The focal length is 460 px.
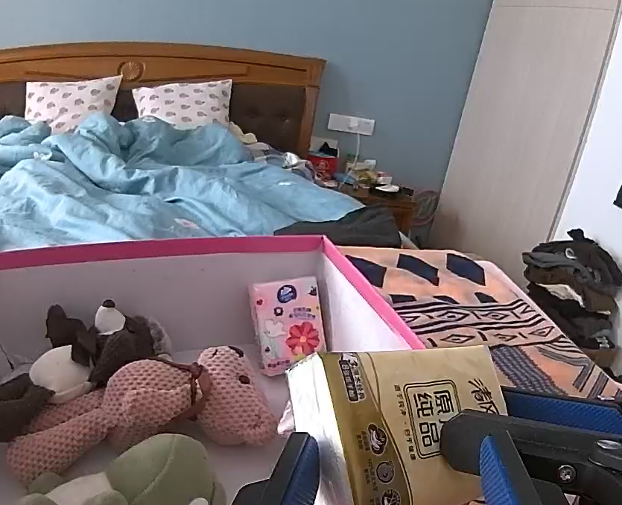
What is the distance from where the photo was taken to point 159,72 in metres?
1.918

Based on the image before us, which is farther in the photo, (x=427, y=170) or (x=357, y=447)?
(x=427, y=170)

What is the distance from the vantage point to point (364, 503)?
0.345ft

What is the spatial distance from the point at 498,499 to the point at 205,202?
1100 mm

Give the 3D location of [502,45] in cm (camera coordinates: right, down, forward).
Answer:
(94.8, -115.2, 213.1)

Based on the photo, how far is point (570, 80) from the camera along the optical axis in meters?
1.717

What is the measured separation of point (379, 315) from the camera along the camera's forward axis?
308 mm

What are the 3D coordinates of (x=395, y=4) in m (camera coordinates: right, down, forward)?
(0.364, -1.305, 2.112)

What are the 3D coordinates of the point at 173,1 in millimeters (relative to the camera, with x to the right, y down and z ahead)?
(-690, -1181, 1862)

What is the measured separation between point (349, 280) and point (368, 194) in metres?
1.871

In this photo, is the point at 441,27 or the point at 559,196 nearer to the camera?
the point at 559,196

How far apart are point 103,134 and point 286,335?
4.267ft

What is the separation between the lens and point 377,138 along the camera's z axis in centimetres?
240.9

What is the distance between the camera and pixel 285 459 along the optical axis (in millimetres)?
102

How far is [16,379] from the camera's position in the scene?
0.867ft

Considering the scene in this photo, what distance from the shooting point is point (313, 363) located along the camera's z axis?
12.4 cm

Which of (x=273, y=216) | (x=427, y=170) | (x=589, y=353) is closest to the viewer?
(x=273, y=216)

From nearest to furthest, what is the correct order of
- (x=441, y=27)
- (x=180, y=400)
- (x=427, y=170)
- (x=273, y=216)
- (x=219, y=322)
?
(x=180, y=400), (x=219, y=322), (x=273, y=216), (x=441, y=27), (x=427, y=170)

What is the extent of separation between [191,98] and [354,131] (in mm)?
891

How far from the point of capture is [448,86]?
237.3cm

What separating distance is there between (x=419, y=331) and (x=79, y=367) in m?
0.342

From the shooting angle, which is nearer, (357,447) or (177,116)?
(357,447)

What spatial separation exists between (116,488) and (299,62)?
85.55 inches
